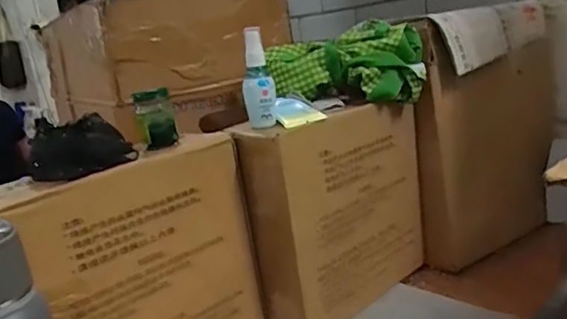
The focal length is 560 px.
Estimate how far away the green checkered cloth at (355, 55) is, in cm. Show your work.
Edge pixels: (265, 59), (422, 59)
Real span ≈ 22.1 cm
Span in pixels = 422 - 265 = 157 px
Depth = focal length * real span / span in pixels = 560 * 22.1 / 157 = 78.8 cm
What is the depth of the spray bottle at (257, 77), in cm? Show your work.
Edge pixels: (258, 27), (258, 128)
Real span ≈ 12.3 cm
Span in pixels = 128 - 27 = 101 px
Depth = focal length * real span / span in pixels = 560 * 12.3 / 101 = 68.2 cm
